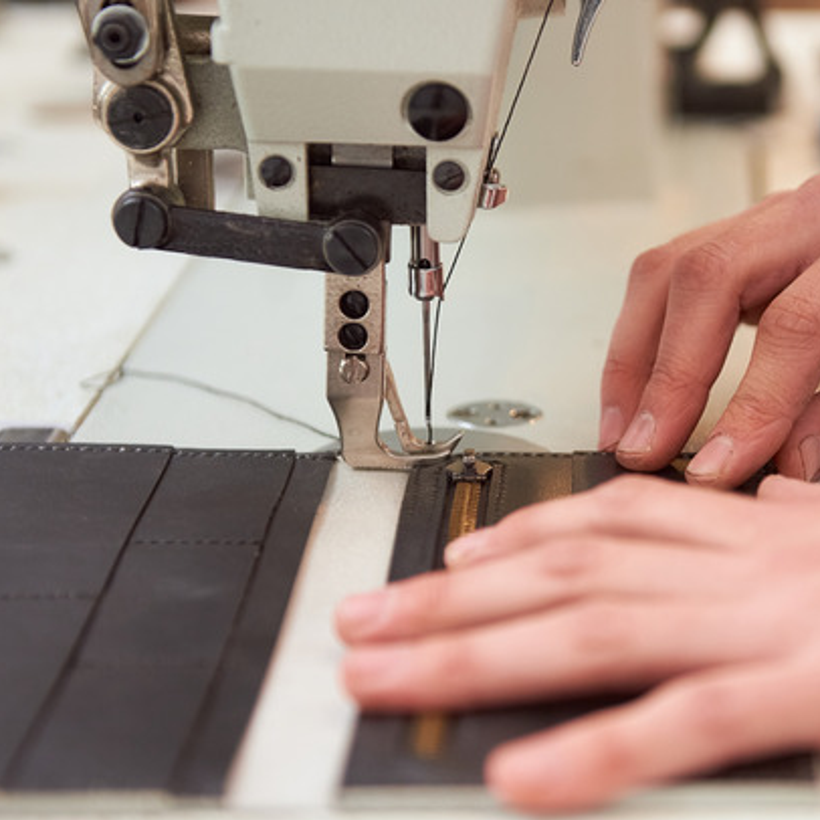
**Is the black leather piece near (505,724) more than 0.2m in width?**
no

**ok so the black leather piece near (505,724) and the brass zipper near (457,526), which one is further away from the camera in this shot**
the brass zipper

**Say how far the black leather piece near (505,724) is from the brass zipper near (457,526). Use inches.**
3in

